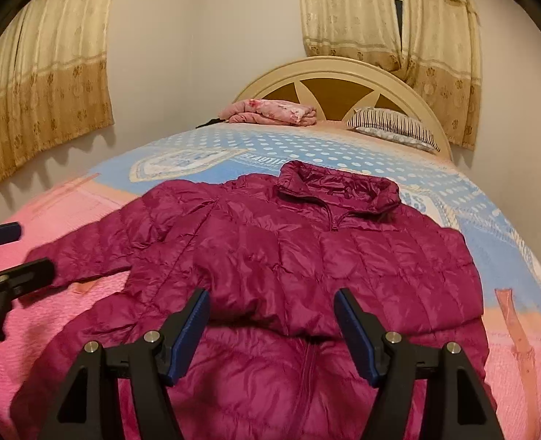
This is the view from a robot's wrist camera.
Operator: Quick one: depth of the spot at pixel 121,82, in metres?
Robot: Roughly 1.210 metres.
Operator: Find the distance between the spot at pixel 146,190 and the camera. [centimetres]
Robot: 43.9 centimetres from the camera.
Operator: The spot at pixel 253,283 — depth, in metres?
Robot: Maybe 0.176 metres.
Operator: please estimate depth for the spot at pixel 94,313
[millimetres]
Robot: That's 151 millimetres.
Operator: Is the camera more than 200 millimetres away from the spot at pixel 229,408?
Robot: no
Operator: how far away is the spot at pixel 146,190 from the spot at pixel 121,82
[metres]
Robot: I'd say 1.560 metres.
